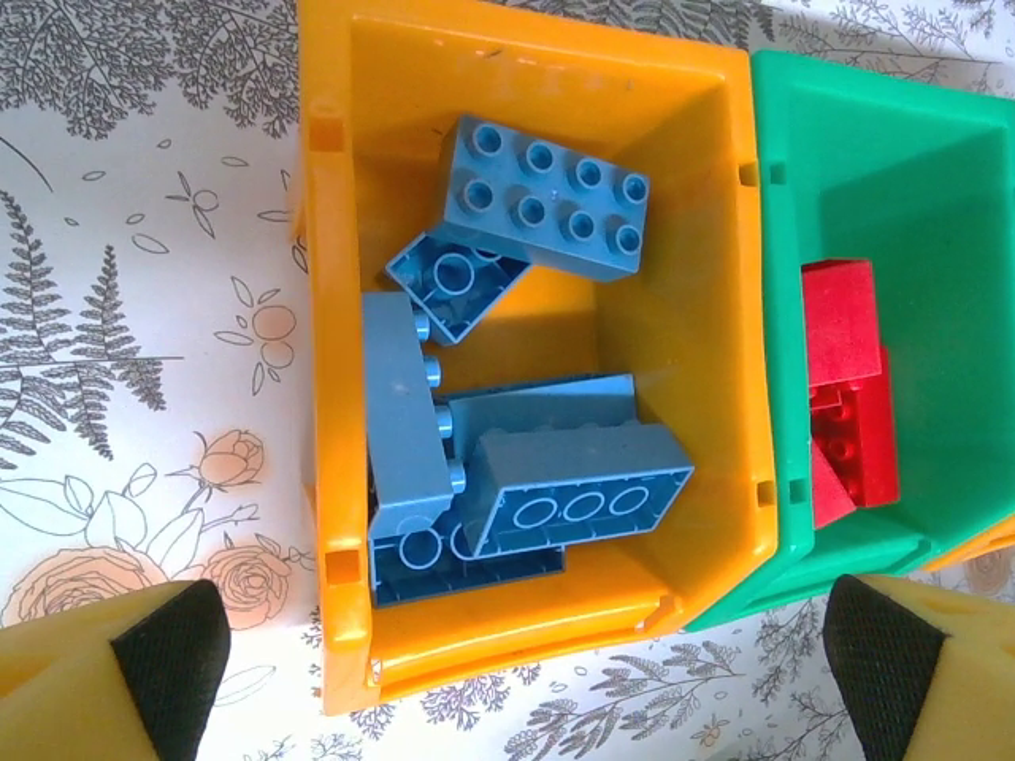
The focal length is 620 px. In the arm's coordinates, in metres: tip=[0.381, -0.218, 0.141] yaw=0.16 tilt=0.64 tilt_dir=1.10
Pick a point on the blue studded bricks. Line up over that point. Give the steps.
Blue studded bricks: pixel (525, 476)
Where the gripper would land: (409, 526)
Error right in the image ≈ 0.027 m
Error up in the image ≈ 0.013 m
Image right, in the arm's axes = (cos(yaw), sin(yaw)) = (cos(0.16), sin(0.16)) = (0.987, 0.159)
Image up, in the arm's axes = (-sin(yaw), cos(yaw)) = (-0.159, 0.987)
Move = error right × image right + error up × image up = 0.027 × (0.987, 0.159) + 0.013 × (-0.159, 0.987) = (0.025, 0.017) m
Target = tip + move = (0.381, -0.218) + (0.025, 0.017) = (0.406, -0.201) m
Distance to move = √(0.025² + 0.017²) = 0.030 m
Already lined up (within 0.02 m)? 0.030 ≥ 0.02, so no
